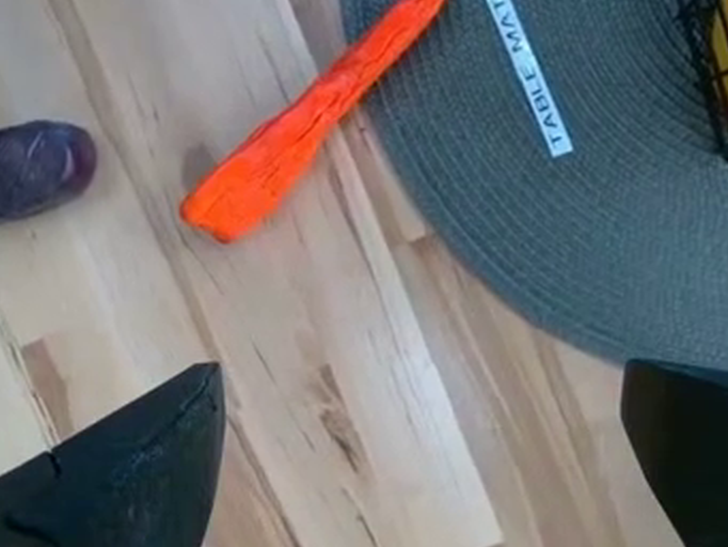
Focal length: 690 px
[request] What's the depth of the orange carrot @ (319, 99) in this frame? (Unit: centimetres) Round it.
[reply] 28 cm
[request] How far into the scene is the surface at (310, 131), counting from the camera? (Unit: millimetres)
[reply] 279 mm
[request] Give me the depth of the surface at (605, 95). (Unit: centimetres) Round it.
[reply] 29 cm
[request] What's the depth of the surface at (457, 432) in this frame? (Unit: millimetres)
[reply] 315 mm
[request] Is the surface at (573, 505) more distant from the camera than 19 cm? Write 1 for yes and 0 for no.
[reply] 1
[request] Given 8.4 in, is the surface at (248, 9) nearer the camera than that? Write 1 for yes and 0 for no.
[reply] 0
